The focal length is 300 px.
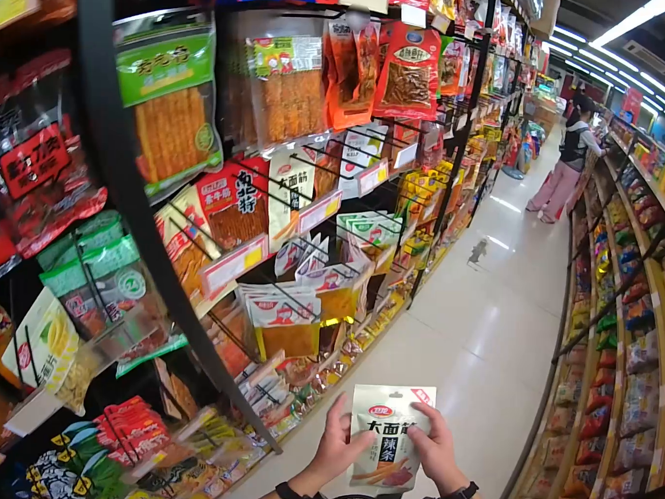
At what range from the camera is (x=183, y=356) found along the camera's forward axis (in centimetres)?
72.7

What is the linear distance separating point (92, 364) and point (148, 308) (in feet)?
0.580

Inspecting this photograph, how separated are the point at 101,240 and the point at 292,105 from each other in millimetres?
414

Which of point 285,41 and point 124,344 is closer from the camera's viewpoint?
point 285,41

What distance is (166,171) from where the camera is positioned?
375 millimetres

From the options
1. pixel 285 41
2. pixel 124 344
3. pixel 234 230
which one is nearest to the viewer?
pixel 285 41

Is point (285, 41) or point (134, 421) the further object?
point (134, 421)

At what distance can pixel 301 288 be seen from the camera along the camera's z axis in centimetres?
80.2

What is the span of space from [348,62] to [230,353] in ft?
2.466

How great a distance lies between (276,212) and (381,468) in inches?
23.36

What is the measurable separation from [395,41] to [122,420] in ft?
3.322

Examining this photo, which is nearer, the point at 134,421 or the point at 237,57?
the point at 237,57

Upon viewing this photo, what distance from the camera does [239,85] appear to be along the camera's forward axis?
0.441 metres

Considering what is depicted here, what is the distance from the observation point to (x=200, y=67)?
32.8 cm

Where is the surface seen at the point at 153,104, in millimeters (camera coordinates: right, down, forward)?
(-234, -187, 306)

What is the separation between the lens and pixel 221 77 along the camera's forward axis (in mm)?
457

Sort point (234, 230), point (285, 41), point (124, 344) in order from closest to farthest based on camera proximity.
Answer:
1. point (285, 41)
2. point (124, 344)
3. point (234, 230)

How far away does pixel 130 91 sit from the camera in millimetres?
271

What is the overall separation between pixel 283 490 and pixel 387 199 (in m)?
1.428

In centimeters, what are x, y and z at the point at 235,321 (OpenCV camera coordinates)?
(-24.8, 18.5, 72.3)

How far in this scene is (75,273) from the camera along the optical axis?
35.8cm

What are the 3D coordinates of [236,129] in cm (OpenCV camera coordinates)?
(-17.7, -21.9, 49.9)

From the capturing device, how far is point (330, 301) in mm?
928
